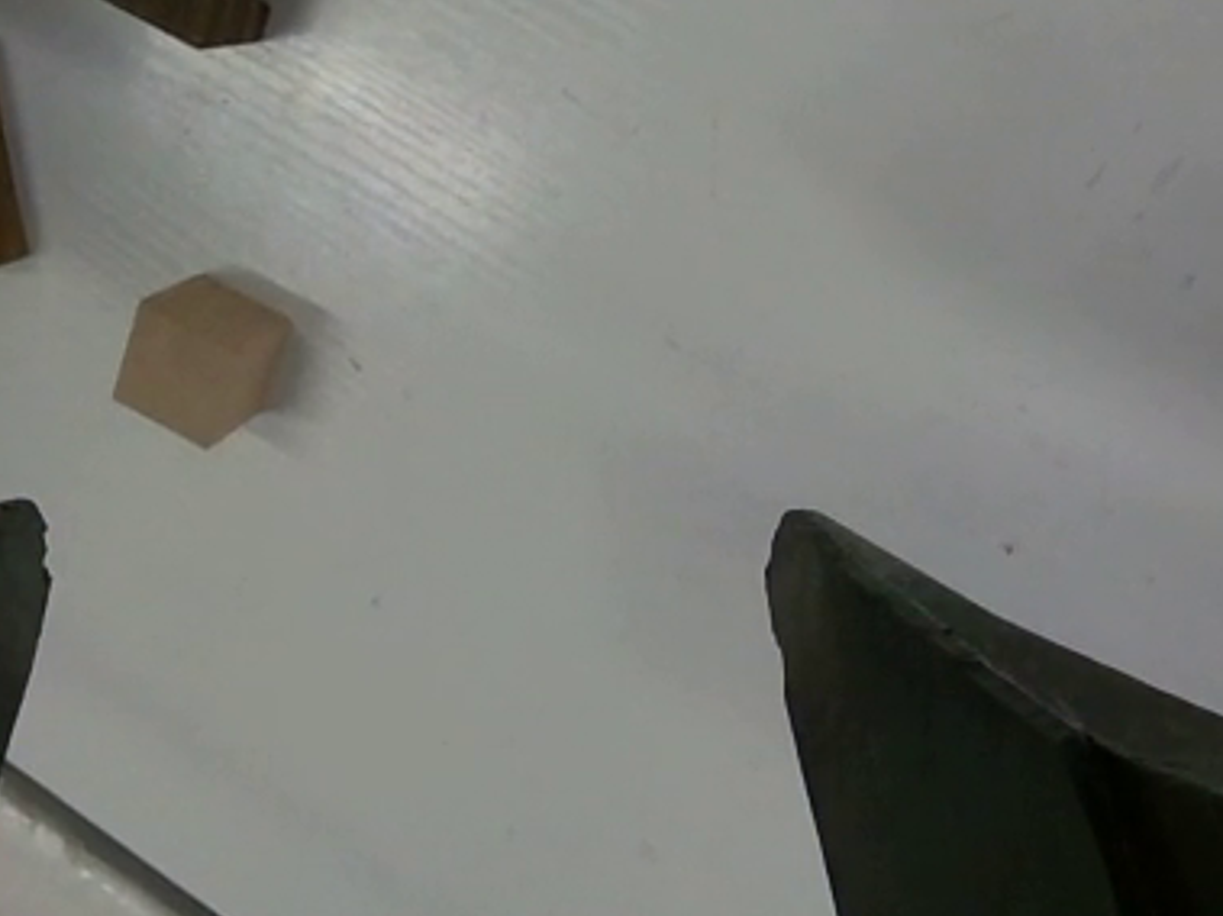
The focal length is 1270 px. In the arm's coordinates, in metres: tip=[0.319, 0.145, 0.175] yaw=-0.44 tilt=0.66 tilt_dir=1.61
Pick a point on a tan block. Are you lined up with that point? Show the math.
Tan block: at (204, 353)
Spot straight below the gripper: (666, 260)
Gap right in the image ≈ -0.107 m
Gap up in the image ≈ -0.025 m
Image right, in the arm's axes = (cos(yaw), sin(yaw)) = (cos(-0.44), sin(-0.44)) = (0.905, -0.426)
Image up, in the arm's axes = (-sin(yaw), cos(yaw)) = (0.426, 0.905)
Move = gap right · image right + gap up · image up = -0.107 · (0.905, -0.426) + (-0.025) · (0.426, 0.905) = (-0.107, 0.023) m
Target = tip + move = (0.319, 0.145) + (-0.107, 0.023) = (0.212, 0.168) m
Distance to move = √((-0.107)² + 0.023²) = 0.109 m
Lined up (within 0.02 m)? 0.109 ≥ 0.02, so no
